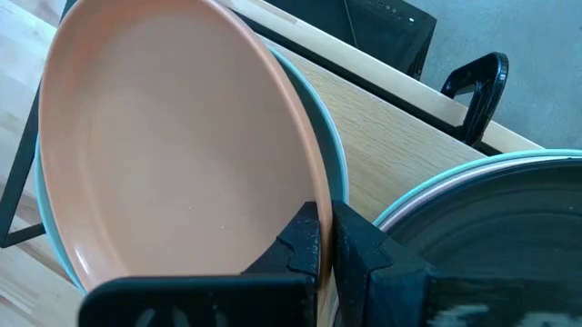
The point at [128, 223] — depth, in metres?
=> ~0.170 m.
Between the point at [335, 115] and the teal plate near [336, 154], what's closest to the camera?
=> The teal plate near [336, 154].
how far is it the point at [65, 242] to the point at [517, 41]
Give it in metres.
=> ~1.190 m.
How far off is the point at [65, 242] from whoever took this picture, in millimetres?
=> ~170 mm.
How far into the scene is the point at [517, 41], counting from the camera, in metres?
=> ~0.911 m.
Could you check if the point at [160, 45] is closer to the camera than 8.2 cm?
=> No.
